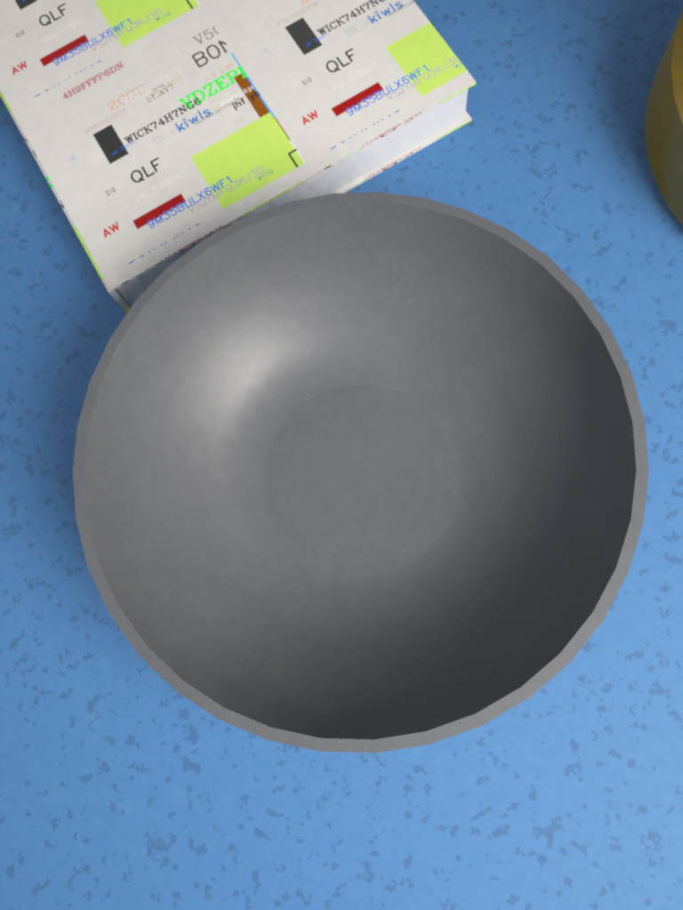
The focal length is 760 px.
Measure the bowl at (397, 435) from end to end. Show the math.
Physical size: about 14.8 cm
Opposite edges: (159, 674), (562, 271)
Apparent size = sqrt((562 - 159)^2 + (674 - 271)^2) = 570 px
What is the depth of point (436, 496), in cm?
23.1
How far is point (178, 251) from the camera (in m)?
0.242
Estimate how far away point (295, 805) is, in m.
0.218
